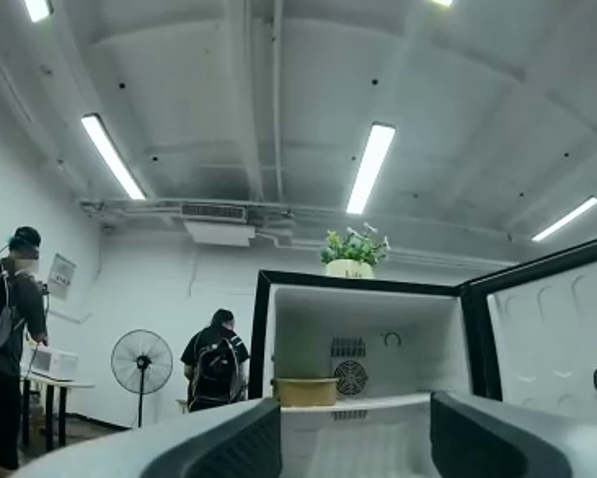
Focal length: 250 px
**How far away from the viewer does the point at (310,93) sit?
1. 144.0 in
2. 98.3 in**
2

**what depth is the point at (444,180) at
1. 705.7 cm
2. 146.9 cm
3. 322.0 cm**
3

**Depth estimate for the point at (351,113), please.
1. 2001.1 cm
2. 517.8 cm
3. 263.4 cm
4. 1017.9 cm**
3

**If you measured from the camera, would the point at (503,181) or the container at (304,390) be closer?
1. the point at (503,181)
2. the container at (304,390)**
2

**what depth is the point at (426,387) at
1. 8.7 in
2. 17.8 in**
2

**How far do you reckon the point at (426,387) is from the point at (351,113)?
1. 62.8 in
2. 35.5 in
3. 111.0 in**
3

